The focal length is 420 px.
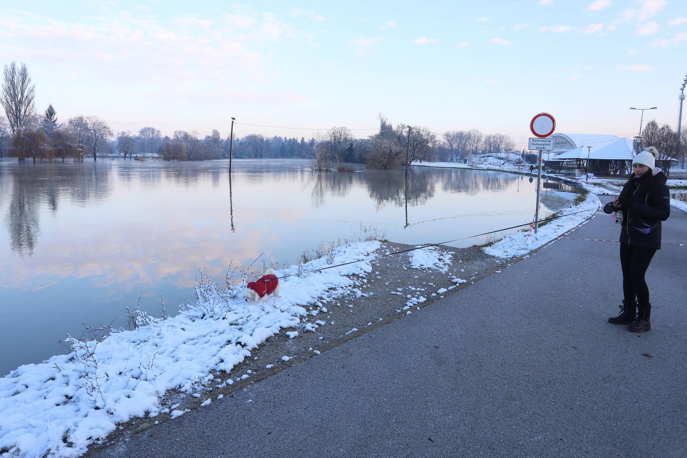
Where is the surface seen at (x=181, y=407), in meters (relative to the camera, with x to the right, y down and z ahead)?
(-1.33, 1.46, 3.43)

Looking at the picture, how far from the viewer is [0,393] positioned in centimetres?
366

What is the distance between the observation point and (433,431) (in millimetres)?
3109

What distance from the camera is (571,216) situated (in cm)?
1634

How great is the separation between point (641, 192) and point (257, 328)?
185 inches

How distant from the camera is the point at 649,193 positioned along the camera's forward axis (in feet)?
15.3

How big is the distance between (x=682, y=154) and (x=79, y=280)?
3052 inches

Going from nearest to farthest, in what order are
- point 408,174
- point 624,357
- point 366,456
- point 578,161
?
point 366,456
point 624,357
point 408,174
point 578,161

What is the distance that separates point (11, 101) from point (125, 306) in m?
85.7

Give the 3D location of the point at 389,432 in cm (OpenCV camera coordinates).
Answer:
(34, 151, 310)

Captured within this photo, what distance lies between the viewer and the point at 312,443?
9.80 feet

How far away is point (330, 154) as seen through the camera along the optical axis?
64.9m

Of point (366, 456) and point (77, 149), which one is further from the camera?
point (77, 149)

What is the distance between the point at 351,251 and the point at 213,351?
5.47m

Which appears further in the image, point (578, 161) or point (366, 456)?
point (578, 161)

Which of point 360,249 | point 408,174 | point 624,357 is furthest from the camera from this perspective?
point 408,174

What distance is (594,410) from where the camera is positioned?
338cm

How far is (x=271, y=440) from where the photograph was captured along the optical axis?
3008mm

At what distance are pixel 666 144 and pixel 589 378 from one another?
2212 inches

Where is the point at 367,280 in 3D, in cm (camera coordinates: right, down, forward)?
(43, 90, 736)

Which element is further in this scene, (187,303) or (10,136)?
(10,136)

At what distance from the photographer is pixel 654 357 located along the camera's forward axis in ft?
14.0

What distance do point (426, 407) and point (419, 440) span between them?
0.43 meters
